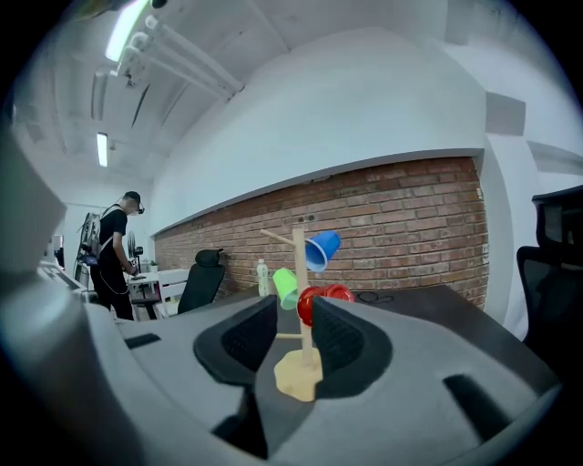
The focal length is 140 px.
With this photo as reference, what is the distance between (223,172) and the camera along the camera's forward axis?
1092 millimetres

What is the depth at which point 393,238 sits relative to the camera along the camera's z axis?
24.52 inches

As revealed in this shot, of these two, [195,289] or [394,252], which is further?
[195,289]

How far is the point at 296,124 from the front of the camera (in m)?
0.767

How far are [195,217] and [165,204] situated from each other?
1.422 m

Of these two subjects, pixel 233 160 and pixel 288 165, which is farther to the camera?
pixel 233 160

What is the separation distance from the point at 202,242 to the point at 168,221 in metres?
1.101

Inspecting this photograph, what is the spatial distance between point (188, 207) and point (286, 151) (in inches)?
54.92

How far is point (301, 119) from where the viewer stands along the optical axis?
75.1 cm

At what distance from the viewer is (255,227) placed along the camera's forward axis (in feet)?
3.458

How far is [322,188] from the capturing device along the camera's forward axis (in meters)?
0.816

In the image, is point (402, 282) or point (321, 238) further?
point (402, 282)

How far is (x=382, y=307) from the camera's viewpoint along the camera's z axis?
466 mm

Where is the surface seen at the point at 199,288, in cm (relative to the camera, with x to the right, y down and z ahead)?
(-76.5, 51.1, 95.0)

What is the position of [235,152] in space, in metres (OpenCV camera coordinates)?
(-0.487, -0.641, 1.034)

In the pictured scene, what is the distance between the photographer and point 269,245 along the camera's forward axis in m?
0.984

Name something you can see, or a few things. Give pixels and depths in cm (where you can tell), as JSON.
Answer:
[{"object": "person", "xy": [113, 255]}, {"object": "tree", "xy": [301, 273], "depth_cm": 24.7}]

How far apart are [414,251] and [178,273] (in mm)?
1871
